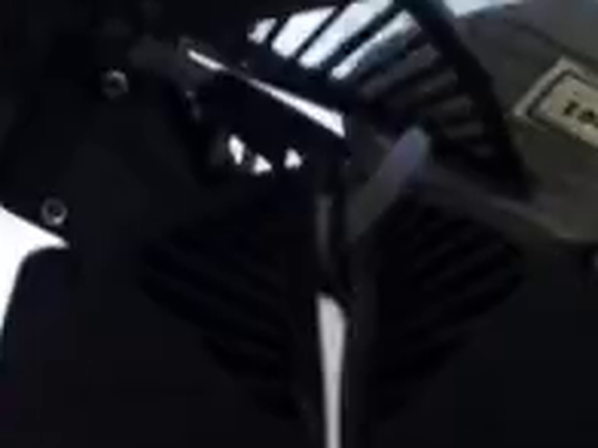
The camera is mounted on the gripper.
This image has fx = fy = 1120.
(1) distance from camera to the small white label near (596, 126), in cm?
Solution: 23.8 cm
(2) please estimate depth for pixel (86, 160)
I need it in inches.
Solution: 8.3 in
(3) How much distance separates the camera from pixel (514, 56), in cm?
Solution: 25.2 cm
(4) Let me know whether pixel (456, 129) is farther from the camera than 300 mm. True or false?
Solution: false
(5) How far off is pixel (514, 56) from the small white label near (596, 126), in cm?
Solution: 2.7 cm
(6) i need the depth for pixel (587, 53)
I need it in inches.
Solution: 10.1 in
